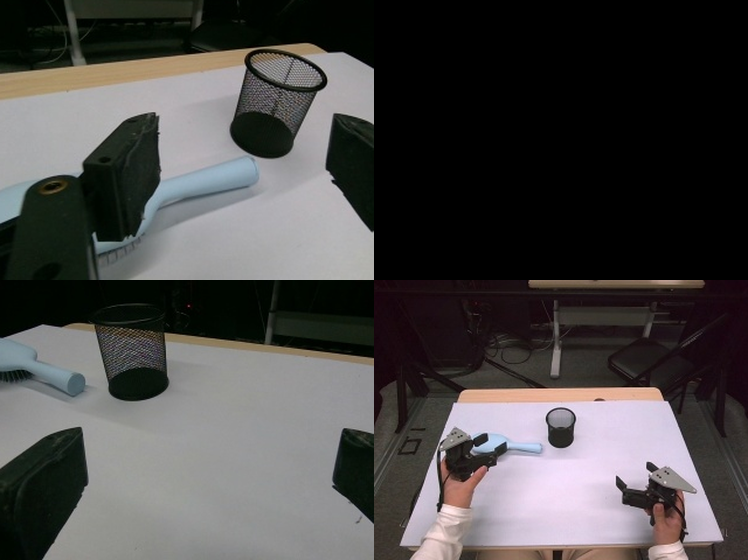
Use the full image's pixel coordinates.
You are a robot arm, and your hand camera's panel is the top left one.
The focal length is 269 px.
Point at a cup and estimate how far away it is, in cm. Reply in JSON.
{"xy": [278, 100], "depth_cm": 26.8}
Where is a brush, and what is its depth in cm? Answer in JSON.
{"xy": [212, 179], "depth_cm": 24.6}
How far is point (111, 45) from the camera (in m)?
1.775
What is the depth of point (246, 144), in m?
0.317
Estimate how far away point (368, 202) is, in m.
0.081
